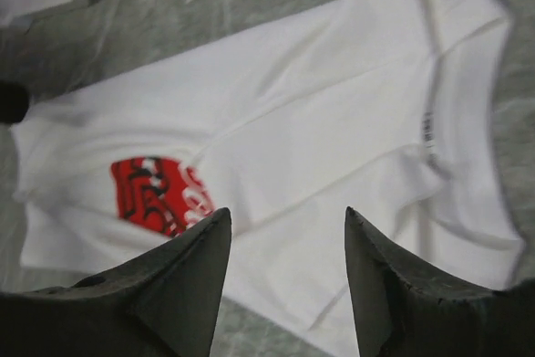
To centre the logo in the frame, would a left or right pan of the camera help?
left
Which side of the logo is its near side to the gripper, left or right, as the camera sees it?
right
